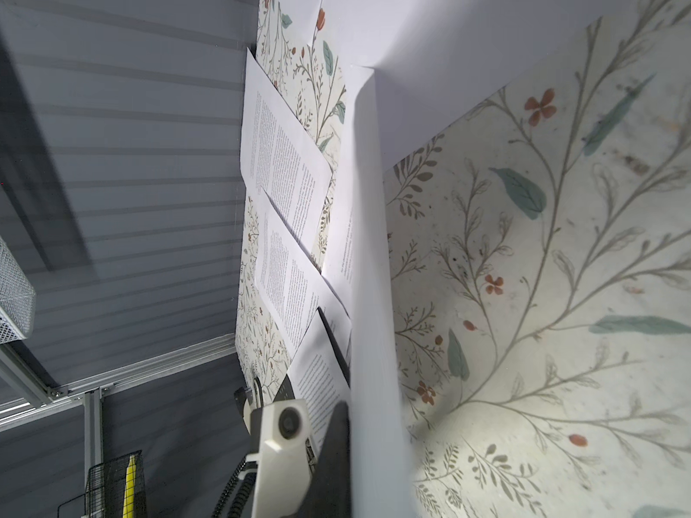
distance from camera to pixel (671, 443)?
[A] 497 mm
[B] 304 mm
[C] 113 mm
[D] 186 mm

C

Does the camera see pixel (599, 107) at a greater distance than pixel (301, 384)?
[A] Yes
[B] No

B

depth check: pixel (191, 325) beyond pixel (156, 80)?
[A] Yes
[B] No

A

